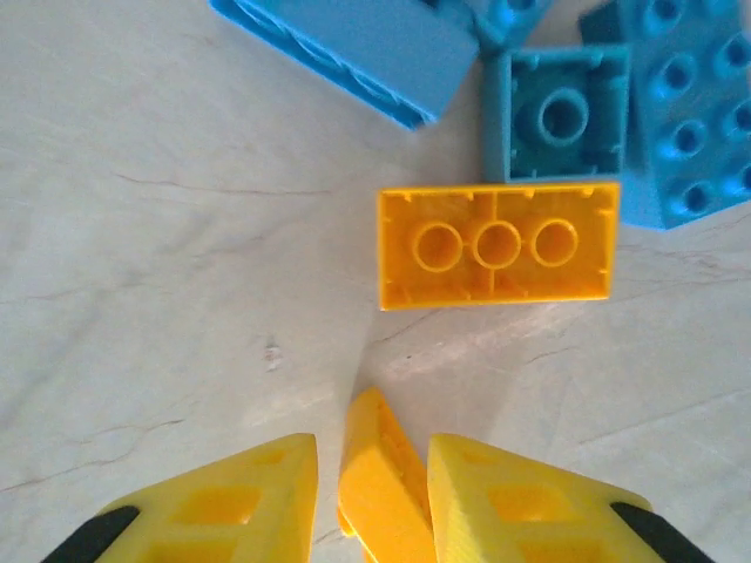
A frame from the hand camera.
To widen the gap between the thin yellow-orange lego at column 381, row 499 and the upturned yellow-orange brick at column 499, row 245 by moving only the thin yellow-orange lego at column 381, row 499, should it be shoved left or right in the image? left
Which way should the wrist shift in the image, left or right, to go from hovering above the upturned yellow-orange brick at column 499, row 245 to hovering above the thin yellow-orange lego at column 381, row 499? left
